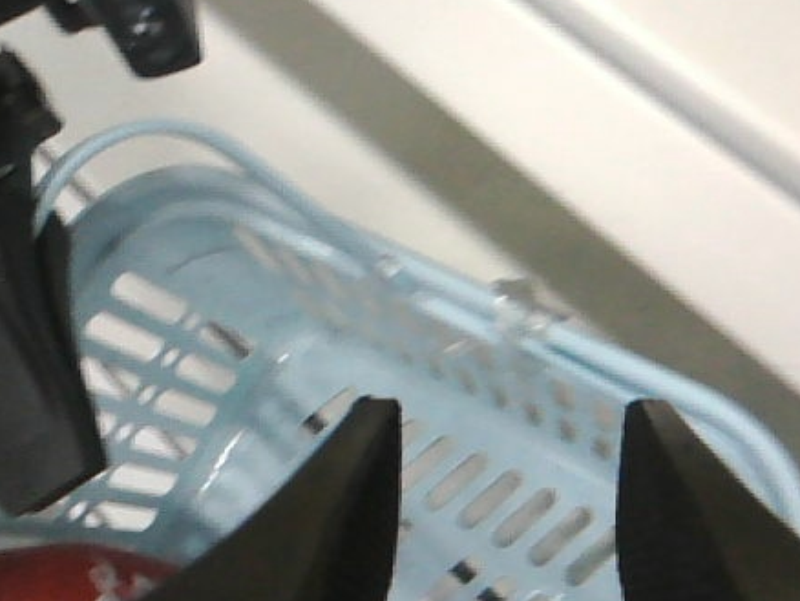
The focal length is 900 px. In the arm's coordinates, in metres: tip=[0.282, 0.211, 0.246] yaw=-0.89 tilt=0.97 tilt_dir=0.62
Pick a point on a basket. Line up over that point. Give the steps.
Basket: at (231, 351)
Spot straight below the gripper: (518, 464)
Error right in the image ≈ -0.101 m
Error up in the image ≈ 0.150 m
Image right, in the arm's axes = (cos(yaw), sin(yaw)) = (cos(-0.89), sin(-0.89)) = (0.629, -0.777)
Image up, in the arm's axes = (-sin(yaw), cos(yaw)) = (0.777, 0.629)
Move = error right × image right + error up × image up = -0.101 × (0.629, -0.777) + 0.150 × (0.777, 0.629) = (0.053, 0.173) m
Target = tip + move = (0.282, 0.211) + (0.053, 0.173) = (0.335, 0.384) m
Distance to move = √(0.053² + 0.173²) = 0.181 m
Lined up already (within 0.02 m)? 0.181 ≥ 0.02, so no
